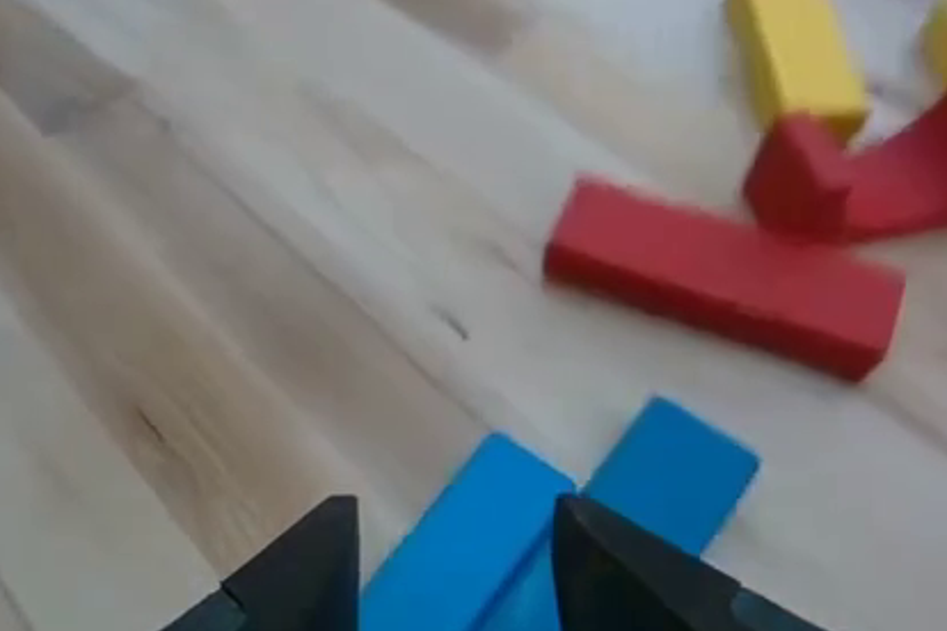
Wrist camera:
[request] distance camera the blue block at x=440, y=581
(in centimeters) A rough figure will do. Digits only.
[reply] 17
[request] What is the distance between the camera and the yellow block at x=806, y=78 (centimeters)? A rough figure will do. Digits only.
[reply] 23
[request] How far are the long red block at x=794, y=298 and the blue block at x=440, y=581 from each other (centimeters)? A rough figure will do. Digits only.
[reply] 12
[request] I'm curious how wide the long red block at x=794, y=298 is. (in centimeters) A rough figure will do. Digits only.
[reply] 3
